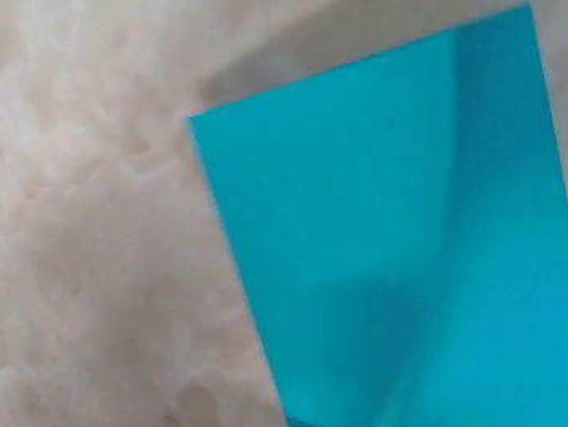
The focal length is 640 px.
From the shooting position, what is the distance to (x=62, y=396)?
31.2 cm

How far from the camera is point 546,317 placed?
0.147 metres

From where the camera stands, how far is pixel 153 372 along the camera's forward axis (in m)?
0.256

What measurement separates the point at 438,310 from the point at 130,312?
0.450ft

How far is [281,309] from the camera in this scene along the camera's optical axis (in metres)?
0.198

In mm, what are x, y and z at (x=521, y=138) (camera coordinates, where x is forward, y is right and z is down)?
(140, 51, -16)

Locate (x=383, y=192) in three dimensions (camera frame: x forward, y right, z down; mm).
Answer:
(163, 25, -5)

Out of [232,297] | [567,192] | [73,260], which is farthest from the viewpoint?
[73,260]

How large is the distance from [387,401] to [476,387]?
0.030 metres

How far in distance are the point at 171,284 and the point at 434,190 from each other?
0.113m

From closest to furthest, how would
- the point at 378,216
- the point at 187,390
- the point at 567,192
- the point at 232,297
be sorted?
the point at 567,192
the point at 378,216
the point at 232,297
the point at 187,390

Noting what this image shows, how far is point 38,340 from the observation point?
0.308 meters

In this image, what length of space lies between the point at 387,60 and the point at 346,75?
0.012 m

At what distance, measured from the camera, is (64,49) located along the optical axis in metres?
0.227

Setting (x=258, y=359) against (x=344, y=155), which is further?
(x=258, y=359)

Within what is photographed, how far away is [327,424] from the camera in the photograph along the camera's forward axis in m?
0.202

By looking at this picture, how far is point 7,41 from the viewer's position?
0.807 feet

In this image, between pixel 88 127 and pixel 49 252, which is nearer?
pixel 88 127

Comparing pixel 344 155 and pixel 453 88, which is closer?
pixel 453 88

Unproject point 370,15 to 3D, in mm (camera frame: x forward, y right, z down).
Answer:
(155, 20, -46)

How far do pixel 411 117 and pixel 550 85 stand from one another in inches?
1.24

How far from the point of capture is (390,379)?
0.581ft

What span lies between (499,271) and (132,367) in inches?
6.71
